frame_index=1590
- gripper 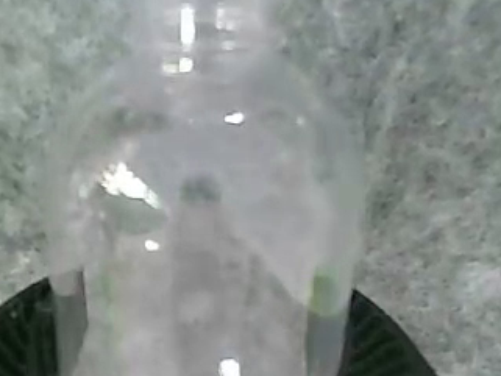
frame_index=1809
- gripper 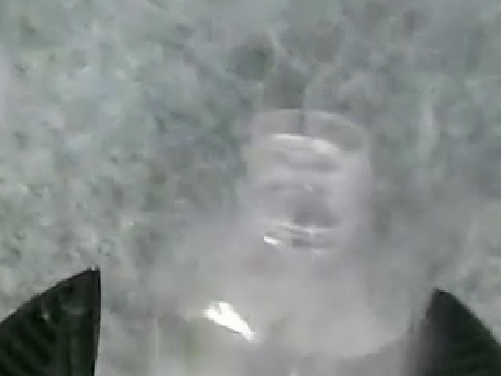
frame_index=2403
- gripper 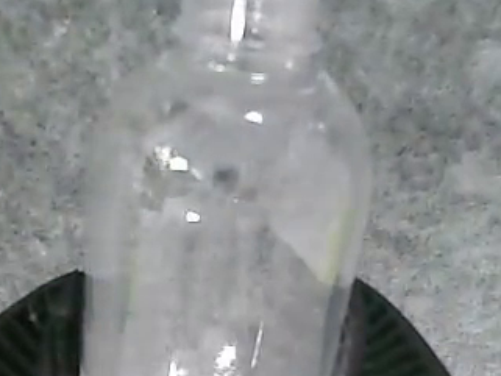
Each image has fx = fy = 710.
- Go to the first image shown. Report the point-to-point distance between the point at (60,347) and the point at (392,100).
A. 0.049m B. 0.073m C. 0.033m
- B.
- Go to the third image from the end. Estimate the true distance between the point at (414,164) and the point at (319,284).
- 0.027m
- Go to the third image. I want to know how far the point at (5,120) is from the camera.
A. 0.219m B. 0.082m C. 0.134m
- C.
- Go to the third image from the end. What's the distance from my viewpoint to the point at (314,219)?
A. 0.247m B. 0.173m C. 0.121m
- C.
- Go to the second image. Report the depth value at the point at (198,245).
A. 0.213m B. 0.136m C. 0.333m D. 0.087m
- B.
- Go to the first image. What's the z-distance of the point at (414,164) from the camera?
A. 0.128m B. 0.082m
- A.
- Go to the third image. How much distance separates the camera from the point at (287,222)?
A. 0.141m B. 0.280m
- A.
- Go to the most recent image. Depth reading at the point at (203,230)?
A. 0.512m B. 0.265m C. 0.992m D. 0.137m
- D.
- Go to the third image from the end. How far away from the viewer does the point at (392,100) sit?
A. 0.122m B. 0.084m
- A.
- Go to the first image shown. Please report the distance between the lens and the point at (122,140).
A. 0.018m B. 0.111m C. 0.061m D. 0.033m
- B.
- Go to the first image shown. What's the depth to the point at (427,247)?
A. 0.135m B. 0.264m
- A.
